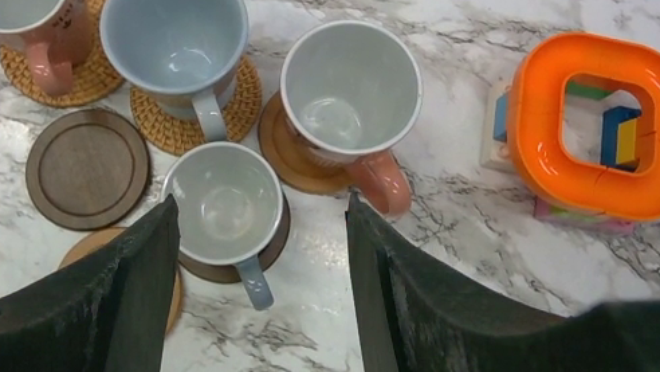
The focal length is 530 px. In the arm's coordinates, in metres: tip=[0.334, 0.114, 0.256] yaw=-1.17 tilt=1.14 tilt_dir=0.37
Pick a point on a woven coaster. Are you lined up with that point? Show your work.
Woven coaster: pixel (97, 79)
Where the gripper would land if lowered straight down: (258, 250)
Gap right in the image ≈ -0.123 m
Gap up in the image ≈ 0.133 m
Image right, in the arm's axes = (cos(yaw), sin(yaw)) = (cos(-1.17), sin(-1.17)) = (0.390, -0.921)
Image up, in the arm's axes = (-sin(yaw), cos(yaw)) = (0.921, 0.390)
Move = gap right * image right + gap up * image up = -0.123 * (0.390, -0.921) + 0.133 * (0.921, 0.390) = (0.075, 0.165) m
New position = tip + move = (0.334, 0.114) + (0.075, 0.165) = (0.409, 0.279) m
Length of the move = sqrt(0.075^2 + 0.165^2) = 0.181 m
Lined up (within 0.02 m)? 0.181 >= 0.02, so no
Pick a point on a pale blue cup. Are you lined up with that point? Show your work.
Pale blue cup: pixel (175, 16)
Where the gripper would land if lowered straight down: (258, 250)
Gap right in the image ≈ -0.056 m
Gap up in the image ≈ 0.155 m
Image right, in the arm's axes = (cos(yaw), sin(yaw)) = (cos(-1.17), sin(-1.17)) = (0.390, -0.921)
Image up, in the arm's axes = (-sin(yaw), cos(yaw)) = (0.921, 0.390)
Move = gap right * image right + gap up * image up = -0.056 * (0.390, -0.921) + 0.155 * (0.921, 0.390) = (0.121, 0.112) m
New position = tip + move = (0.334, 0.114) + (0.121, 0.112) = (0.455, 0.226) m
Length of the move = sqrt(0.121^2 + 0.112^2) = 0.165 m
Lined up (within 0.02 m)? 0.165 >= 0.02, so no
